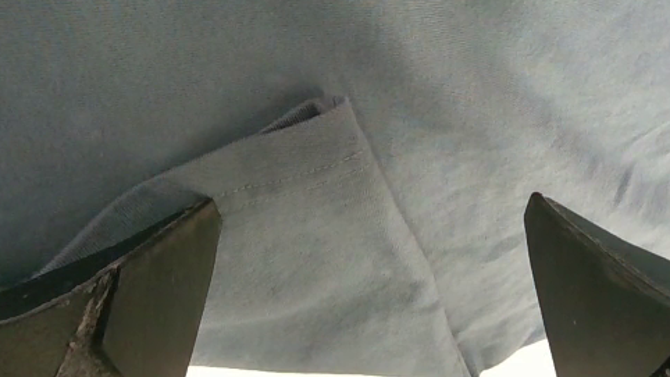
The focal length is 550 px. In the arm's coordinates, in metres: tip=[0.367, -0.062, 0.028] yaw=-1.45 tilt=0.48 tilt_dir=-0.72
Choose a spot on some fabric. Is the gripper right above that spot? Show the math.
Fabric: at (519, 2)
Where the gripper would land: (344, 172)
Offset right in the picture ≈ 0.055 m
Offset up in the picture ≈ 0.046 m
Picture right, in the arm's axes = (cos(yaw), sin(yaw)) = (cos(-1.45), sin(-1.45)) = (0.121, -0.993)
Picture up, in the arm's axes = (-sin(yaw), cos(yaw)) = (0.993, 0.121)
Move = offset right · picture right + offset up · picture up = 0.055 · (0.121, -0.993) + 0.046 · (0.993, 0.121) = (0.052, -0.049) m
Goal = tip + move = (0.367, -0.062) + (0.052, -0.049) = (0.419, -0.111) m
Length of the move = √(0.052² + (-0.049)²) = 0.071 m
Lined up (within 0.02 m)? 0.071 ≥ 0.02, so no
